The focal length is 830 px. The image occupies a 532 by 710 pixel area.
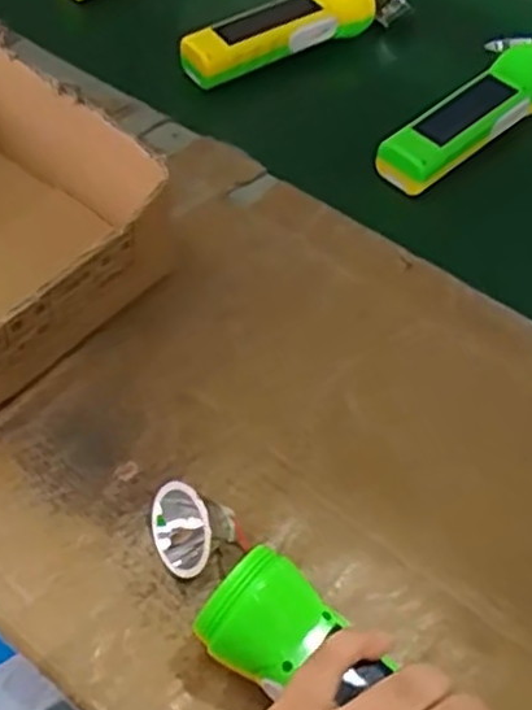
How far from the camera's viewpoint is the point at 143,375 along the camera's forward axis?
0.464 meters

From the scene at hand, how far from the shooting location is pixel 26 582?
1.281 ft

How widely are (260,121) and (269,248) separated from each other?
287mm

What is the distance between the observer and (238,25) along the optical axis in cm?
64.9

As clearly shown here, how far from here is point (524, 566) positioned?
0.427 m

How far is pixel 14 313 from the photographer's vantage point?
40.0 cm

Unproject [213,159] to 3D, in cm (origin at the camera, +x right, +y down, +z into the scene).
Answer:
(-3.8, -13.9, 58.4)

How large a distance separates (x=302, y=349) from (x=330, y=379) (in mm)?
25

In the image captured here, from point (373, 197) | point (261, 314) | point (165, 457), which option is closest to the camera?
point (165, 457)

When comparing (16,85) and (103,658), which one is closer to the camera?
(103,658)

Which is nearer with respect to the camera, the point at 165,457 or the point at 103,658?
the point at 103,658

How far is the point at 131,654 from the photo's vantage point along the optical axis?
1.239ft

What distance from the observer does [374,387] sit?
18.92 inches

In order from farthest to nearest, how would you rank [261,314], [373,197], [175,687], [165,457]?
[373,197] → [261,314] → [165,457] → [175,687]

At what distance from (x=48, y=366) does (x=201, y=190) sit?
177 mm

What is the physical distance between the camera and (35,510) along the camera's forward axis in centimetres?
41.4

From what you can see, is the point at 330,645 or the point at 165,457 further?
the point at 165,457

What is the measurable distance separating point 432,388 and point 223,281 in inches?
5.51

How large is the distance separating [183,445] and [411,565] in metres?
0.130

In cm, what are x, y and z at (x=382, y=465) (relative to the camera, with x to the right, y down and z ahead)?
(6.2, 5.9, 45.5)

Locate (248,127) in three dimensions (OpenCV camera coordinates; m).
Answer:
(-0.017, -0.215, 0.780)

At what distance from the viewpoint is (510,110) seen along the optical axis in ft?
2.027

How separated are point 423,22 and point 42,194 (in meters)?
0.554
